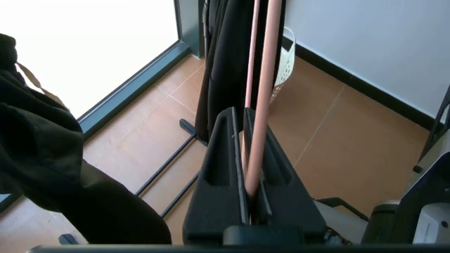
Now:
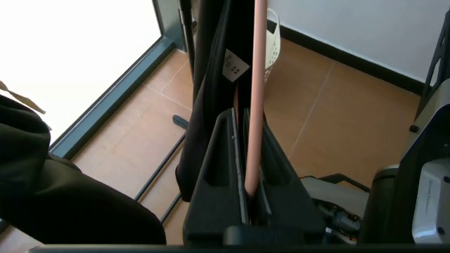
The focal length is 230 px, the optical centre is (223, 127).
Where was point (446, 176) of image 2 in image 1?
[444, 221]
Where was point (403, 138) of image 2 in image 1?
[405, 170]
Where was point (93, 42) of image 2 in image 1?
[113, 39]
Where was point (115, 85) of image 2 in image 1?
[128, 82]
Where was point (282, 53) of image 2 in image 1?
[294, 71]
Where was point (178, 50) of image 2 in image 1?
[192, 56]
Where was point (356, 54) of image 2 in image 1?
[367, 80]
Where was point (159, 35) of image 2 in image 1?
[177, 39]
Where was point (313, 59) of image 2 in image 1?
[324, 80]
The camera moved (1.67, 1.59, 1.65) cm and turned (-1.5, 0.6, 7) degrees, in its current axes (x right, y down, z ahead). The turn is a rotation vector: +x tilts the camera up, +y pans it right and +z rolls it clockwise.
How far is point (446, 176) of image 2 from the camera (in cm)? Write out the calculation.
Same point in image 1: (444, 221)
Lens distortion: small
With the camera's turn undone = (444, 221) rotated by (1.5, -0.6, -7) degrees = (447, 186)
Parallax in y = 186 - 176 = 10 px
Pixels from centre = 186 - 127 = 59 px
Depth = (focal length * move down - pixels from centre * move ahead) / parallax = (230 * 1.59 - 59 * 1.65) / 10 = (365.7 - 97.35) / 10 = 268.35 / 10 = 26.8 cm
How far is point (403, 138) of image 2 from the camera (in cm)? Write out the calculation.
Same point in image 1: (405, 170)
Lens distortion: small
With the camera's turn undone = (405, 170) rotated by (1.5, -0.6, -7) degrees = (404, 141)
Parallax in y = 141 - 138 = 3 px, too small to triangulate
Depth by eye ≈ 123.5 cm
